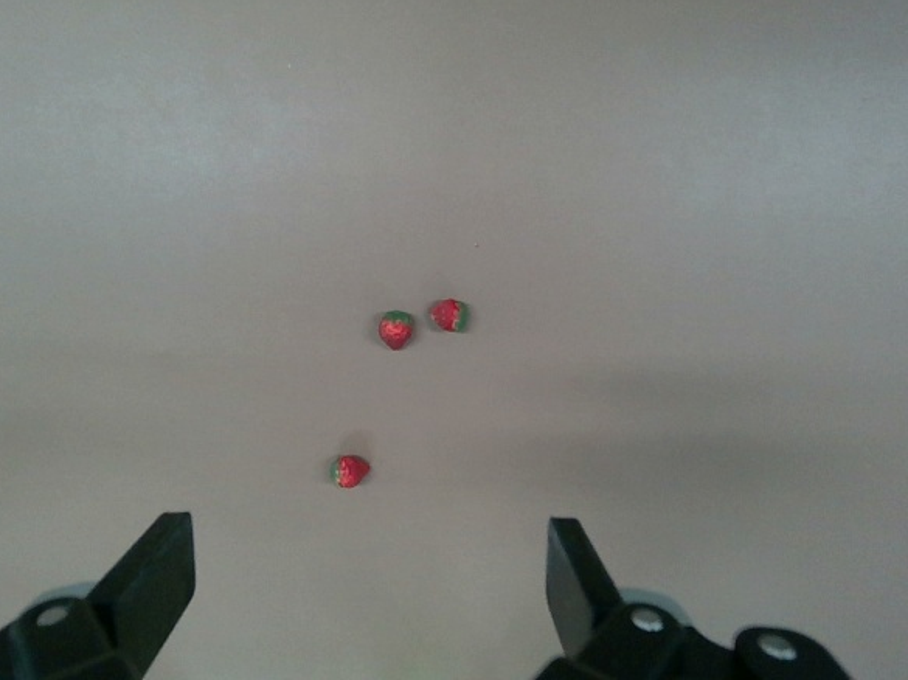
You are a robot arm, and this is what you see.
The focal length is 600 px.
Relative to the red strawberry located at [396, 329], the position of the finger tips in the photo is lower.
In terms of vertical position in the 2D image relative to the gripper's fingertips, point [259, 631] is further down.
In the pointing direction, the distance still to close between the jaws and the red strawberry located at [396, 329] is 40.9 centimeters.
